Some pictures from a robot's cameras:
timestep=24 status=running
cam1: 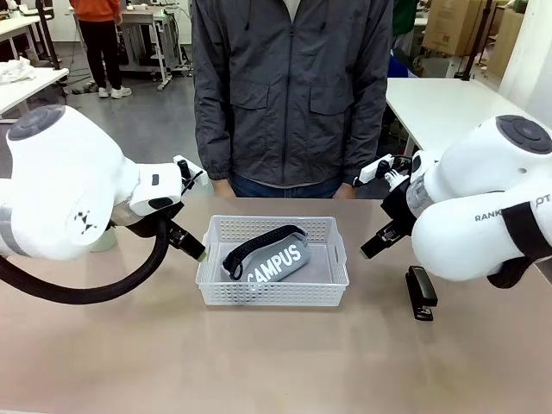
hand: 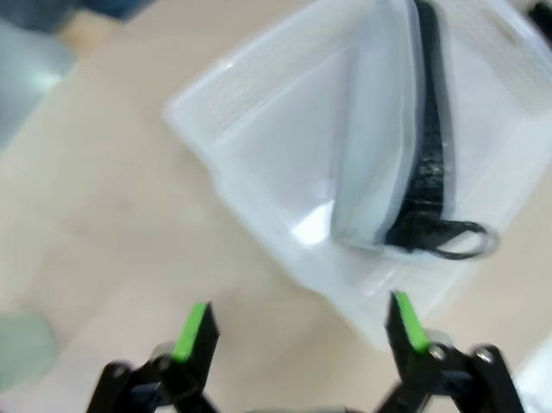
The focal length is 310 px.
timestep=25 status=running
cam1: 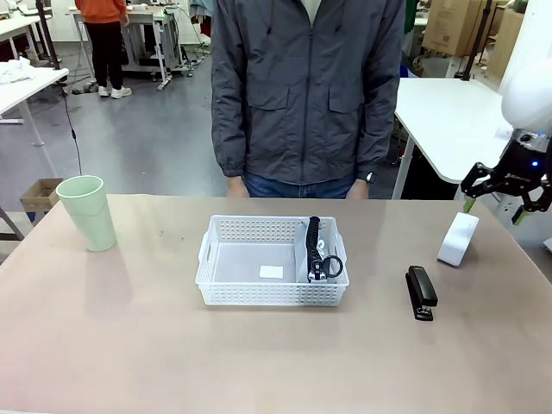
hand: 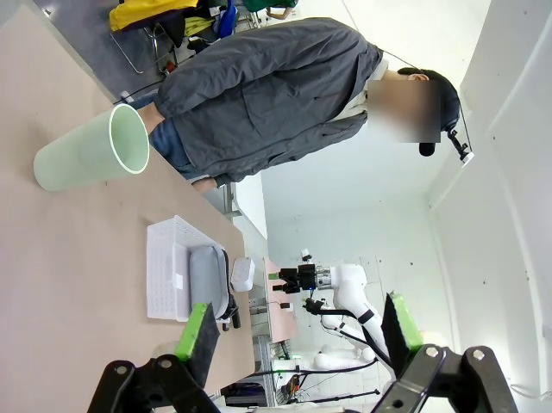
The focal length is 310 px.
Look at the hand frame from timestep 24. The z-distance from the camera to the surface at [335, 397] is 25.0 cm.
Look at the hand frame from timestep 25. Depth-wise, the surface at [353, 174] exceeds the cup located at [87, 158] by 317.8 cm.
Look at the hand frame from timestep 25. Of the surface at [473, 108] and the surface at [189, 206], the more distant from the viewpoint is the surface at [473, 108].
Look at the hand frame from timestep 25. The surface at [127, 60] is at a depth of 195.8 cm.
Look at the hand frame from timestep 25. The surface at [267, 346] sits 208.3 cm from the camera.
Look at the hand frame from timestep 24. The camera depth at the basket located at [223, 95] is 27.5 cm.
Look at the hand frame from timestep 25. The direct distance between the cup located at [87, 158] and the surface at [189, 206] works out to 55.6 cm.
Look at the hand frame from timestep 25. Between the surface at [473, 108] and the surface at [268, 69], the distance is 263.6 cm.
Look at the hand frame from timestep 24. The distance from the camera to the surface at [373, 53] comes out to 22.5 cm.
